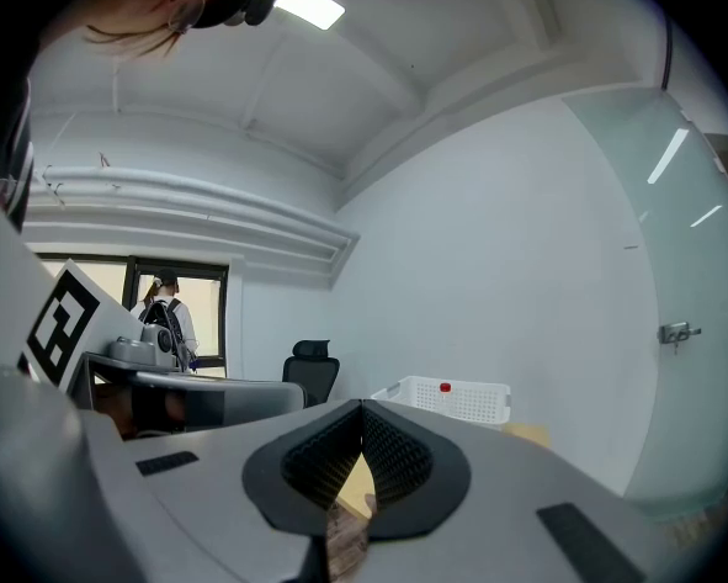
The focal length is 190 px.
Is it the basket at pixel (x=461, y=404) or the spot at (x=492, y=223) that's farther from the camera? My answer is the spot at (x=492, y=223).
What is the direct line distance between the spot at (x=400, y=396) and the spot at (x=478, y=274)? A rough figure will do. Straight line: 82 cm.
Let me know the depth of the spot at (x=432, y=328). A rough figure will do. Around 115 cm.
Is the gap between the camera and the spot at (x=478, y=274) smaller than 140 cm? Yep.
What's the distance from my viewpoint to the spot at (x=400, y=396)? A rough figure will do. 59 cm or so.
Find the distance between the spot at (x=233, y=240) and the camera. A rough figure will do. I'd estimate 145 cm.
